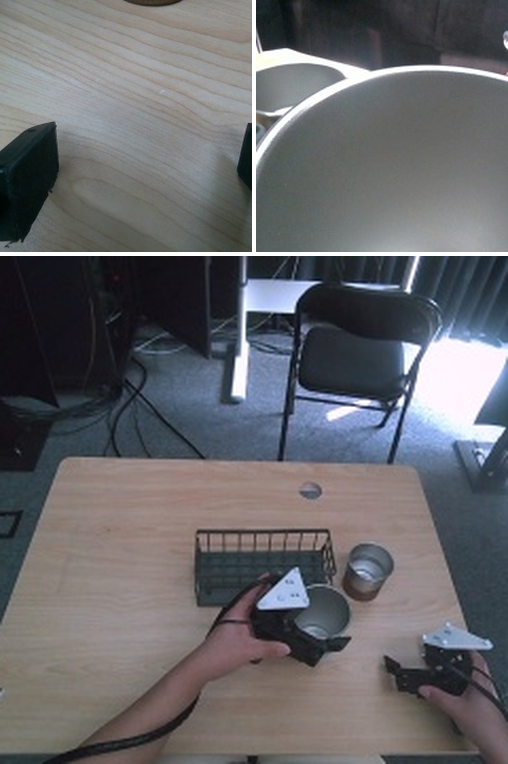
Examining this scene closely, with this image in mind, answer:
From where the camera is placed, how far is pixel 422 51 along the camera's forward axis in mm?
1142

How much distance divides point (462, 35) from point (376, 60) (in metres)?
0.393

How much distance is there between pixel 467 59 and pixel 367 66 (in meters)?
0.441

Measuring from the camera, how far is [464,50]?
106.4 centimetres

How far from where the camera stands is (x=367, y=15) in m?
1.173

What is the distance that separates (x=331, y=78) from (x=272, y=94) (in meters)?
0.047

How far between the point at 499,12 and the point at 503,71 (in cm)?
21.0

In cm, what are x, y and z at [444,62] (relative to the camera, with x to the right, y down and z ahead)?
(24.6, -25.1, 112.2)

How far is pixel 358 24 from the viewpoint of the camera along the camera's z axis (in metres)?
1.214

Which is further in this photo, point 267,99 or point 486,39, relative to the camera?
point 486,39

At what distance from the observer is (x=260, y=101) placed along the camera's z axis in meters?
0.238

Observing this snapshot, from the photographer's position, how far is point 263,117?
18.7 centimetres

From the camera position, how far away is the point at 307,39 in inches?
53.97

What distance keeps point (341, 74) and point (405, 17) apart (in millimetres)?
951

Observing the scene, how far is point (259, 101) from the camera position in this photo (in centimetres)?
23.6

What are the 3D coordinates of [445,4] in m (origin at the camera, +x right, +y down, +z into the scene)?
(0.229, -0.434, 1.021)

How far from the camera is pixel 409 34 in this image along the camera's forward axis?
112.9cm

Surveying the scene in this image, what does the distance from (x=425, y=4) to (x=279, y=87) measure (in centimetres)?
93.3

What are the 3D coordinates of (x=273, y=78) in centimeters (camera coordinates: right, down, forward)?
(-8.2, -3.7, 24.1)
